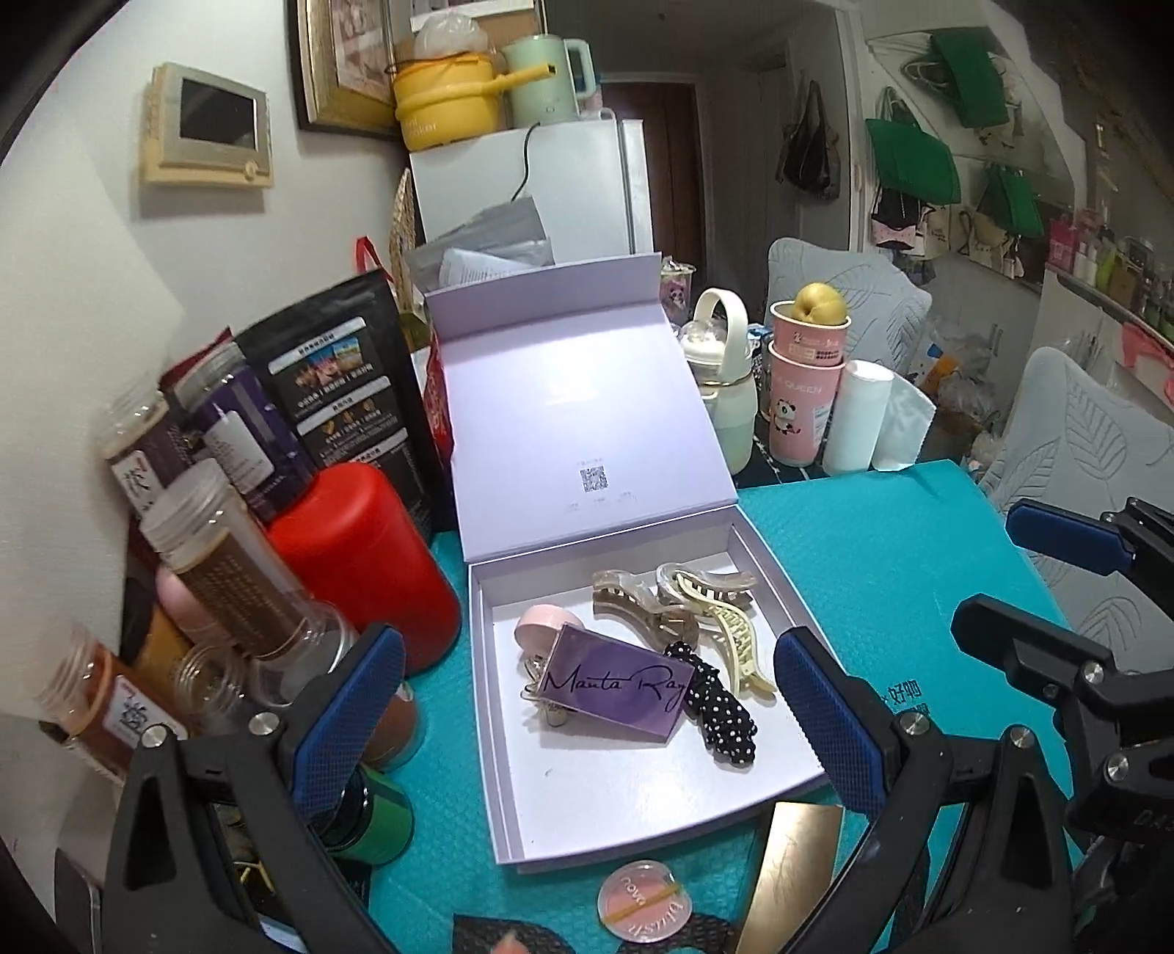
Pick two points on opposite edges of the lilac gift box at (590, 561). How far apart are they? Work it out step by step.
True span ≈ 23.3 cm
Edges: (468, 576), (763, 542)
Span in the image = √((763 - 468)² + (576 - 542)²) = 297 px
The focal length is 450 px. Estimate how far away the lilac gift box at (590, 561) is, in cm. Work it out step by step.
Depth = focal length × true span / span in the image = 450 × 23.3 / 297 = 35.3 cm
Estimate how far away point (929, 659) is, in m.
0.270
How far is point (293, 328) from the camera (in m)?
0.279
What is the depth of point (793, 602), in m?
0.287
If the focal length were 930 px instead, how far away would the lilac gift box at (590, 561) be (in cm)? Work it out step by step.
Depth = focal length × true span / span in the image = 930 × 23.3 / 297 = 73.0 cm
